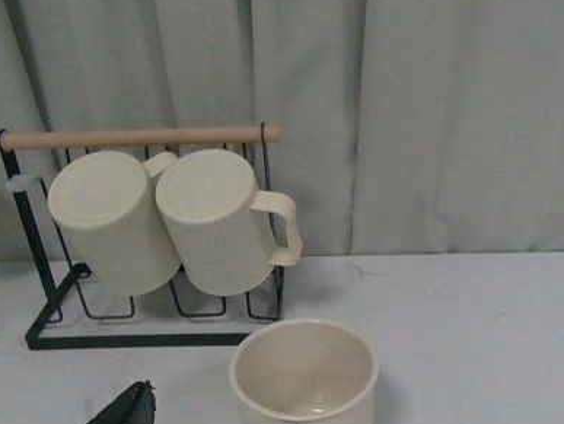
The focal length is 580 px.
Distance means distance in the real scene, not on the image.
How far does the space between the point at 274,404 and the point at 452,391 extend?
0.14m

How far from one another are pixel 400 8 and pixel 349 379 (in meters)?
0.29

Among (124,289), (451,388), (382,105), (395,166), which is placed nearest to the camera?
(451,388)

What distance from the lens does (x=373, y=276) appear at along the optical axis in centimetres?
59.0

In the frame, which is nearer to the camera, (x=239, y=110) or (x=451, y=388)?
(x=451, y=388)

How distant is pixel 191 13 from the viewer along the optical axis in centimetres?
48.8

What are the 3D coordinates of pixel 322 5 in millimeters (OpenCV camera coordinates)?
(34, -168, 484)

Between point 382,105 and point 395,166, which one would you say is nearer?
point 382,105

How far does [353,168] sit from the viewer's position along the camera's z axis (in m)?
0.56

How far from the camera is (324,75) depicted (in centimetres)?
51.4

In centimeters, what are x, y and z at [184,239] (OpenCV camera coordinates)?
(-7.1, 2.1, 43.3)

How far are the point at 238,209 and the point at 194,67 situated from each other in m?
0.16

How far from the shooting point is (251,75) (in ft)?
1.68

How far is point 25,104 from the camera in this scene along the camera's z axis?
54.6 centimetres

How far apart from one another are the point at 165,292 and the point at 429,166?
0.928 ft

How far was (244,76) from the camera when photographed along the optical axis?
1.686 ft

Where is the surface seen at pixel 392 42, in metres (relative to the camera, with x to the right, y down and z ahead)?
(0.092, -0.140, 0.487)

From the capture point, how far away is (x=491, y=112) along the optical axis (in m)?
0.52

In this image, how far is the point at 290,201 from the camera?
1.407 feet

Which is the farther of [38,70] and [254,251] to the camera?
[38,70]

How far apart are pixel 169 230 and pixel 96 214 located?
0.05 meters

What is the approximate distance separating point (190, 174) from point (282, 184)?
15.1 centimetres

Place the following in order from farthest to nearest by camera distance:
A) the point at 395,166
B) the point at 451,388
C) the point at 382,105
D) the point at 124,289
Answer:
1. the point at 395,166
2. the point at 382,105
3. the point at 124,289
4. the point at 451,388
